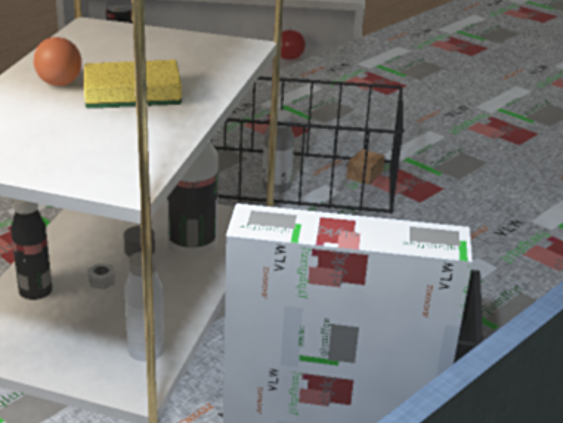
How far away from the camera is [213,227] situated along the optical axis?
1256 mm

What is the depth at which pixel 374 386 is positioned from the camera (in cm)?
85.2

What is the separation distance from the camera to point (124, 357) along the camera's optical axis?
1078 mm

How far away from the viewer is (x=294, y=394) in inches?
34.20

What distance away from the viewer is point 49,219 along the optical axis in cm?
135.0

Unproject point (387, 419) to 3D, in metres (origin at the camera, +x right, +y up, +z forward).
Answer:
(0.074, -0.146, 0.670)

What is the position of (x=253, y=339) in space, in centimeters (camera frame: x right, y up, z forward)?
(-2.5, -11.5, 84.1)

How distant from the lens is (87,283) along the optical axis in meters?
1.20

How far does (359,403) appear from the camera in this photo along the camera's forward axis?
2.835 feet

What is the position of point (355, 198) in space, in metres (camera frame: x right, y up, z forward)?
(0.110, 0.019, 1.440)

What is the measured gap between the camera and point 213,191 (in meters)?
1.23

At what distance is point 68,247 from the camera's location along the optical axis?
126.4 cm

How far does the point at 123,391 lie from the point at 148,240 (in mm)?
239
